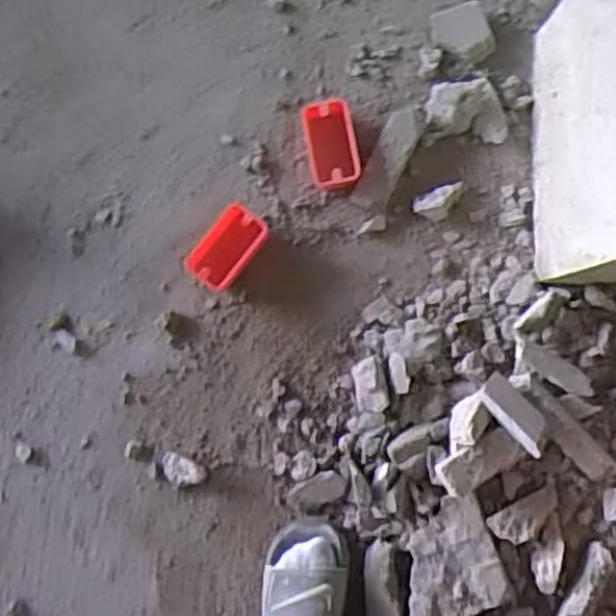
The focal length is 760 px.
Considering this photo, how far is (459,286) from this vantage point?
3.206 ft

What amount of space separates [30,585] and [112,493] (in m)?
0.162

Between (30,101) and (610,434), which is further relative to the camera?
(30,101)

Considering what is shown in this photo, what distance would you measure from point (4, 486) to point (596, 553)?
77.1cm

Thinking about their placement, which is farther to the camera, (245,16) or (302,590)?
(245,16)

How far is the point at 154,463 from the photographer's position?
100.5 cm

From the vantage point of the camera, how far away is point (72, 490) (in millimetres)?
1020

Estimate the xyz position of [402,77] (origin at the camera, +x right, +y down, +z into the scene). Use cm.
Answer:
(12.6, -30.8, 100.6)

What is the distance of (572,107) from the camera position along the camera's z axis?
0.837m

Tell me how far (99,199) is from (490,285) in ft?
1.771

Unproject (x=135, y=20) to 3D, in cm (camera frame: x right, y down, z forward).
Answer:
(-24.1, -40.3, 104.7)

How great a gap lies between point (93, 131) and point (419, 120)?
1.476 ft

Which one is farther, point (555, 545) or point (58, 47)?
point (58, 47)

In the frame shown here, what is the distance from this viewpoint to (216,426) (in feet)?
3.304

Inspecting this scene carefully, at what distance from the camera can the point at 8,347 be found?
1.040 meters

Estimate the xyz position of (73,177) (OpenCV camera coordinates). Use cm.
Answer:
(-32.7, -18.2, 104.6)

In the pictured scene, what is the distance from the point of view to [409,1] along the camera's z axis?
1003 mm

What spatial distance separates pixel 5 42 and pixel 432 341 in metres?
0.728

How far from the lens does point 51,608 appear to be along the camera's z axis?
1.008 m

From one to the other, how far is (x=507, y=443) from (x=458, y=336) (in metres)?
0.144

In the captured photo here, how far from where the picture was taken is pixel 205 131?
1.027 m
